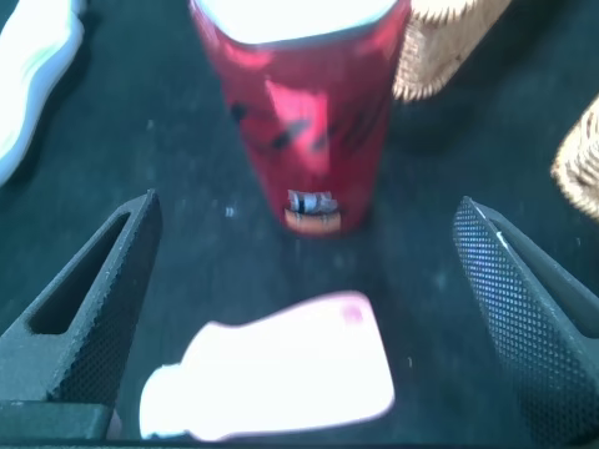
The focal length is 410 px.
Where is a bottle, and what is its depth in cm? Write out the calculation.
Location: (286, 373)
Endpoints: (139, 403), (383, 349)
Size in pixels = √((383 - 139)² + (403 - 349)²) = 250 px
Actual size ≈ 11.5 cm
Distance = focal length · actual size / size in pixels = 410 · 11.5 / 250 = 18.9 cm
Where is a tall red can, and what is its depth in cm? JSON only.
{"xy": [308, 82], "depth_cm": 9.4}
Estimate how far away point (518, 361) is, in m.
0.09
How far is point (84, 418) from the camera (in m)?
0.07
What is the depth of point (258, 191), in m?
0.23
